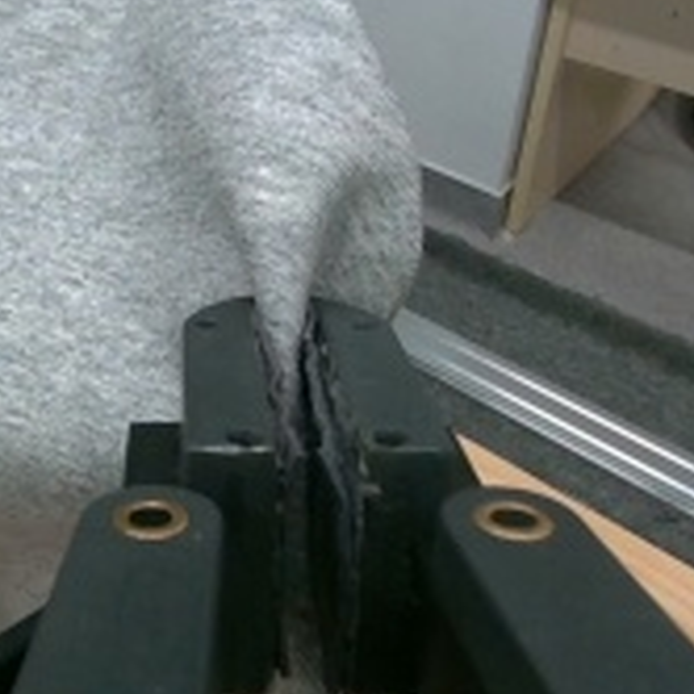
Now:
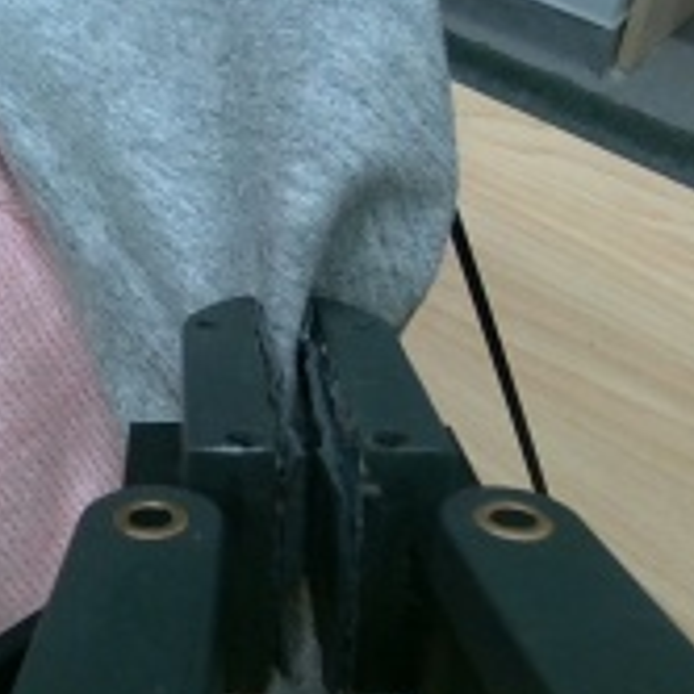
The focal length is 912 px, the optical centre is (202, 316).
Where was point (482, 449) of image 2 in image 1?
out of view
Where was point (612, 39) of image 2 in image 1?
[500, 205]
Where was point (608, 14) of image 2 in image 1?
[494, 183]
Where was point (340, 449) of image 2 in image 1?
on the gripper
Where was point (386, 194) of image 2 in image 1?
moved
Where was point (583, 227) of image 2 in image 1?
hidden
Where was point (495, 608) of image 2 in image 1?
on the gripper
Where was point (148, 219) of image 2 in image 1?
out of view
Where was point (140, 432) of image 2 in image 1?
on the gripper
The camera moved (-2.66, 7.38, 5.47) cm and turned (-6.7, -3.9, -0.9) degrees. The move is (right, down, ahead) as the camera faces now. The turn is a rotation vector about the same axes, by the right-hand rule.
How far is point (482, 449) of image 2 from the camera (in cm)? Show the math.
Match in image 1: out of view, so can't triangulate
Estimated depth ≈ 30.0 cm
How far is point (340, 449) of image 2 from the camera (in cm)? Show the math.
Match in image 1: it moves with the camera, so can't triangulate
Estimated depth ≈ 8.2 cm
